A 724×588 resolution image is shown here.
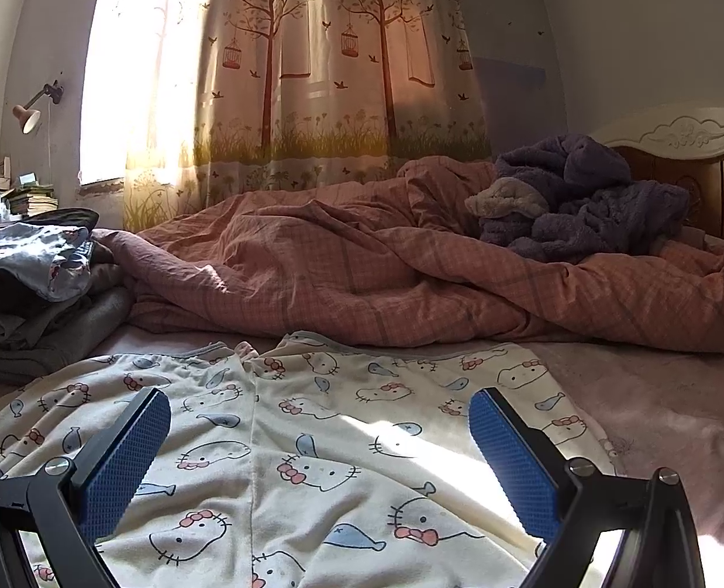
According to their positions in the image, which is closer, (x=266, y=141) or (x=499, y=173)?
(x=499, y=173)

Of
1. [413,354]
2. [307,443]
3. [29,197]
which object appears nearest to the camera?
[307,443]

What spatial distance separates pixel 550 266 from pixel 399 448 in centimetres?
33.8

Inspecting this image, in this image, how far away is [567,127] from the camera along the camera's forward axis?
4.525 feet

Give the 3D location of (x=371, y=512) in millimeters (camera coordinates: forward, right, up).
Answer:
(161, 8, -112)

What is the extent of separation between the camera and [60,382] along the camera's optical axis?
24.3 cm

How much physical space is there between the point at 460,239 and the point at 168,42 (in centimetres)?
141.7

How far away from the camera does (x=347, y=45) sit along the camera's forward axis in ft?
3.628

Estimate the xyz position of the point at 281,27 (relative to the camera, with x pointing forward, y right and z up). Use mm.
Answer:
(1133, -294, 1077)

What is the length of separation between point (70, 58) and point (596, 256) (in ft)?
7.021

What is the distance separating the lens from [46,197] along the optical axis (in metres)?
1.130

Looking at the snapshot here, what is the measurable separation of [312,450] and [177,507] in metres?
0.096

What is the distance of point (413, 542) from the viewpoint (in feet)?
0.455

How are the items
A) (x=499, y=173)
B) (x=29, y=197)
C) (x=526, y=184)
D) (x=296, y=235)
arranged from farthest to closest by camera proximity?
(x=29, y=197) > (x=499, y=173) > (x=526, y=184) > (x=296, y=235)

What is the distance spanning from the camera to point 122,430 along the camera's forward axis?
7.4cm

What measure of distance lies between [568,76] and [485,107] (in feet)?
1.709

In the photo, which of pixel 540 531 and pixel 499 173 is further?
pixel 499 173

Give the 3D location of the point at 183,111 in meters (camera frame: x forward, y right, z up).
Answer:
(1.142, -0.678, 0.716)

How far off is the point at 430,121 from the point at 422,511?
1397 millimetres

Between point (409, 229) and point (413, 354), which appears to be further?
point (409, 229)

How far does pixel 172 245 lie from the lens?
0.858 meters

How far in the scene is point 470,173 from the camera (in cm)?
92.0

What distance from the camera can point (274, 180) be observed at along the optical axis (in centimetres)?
126.7
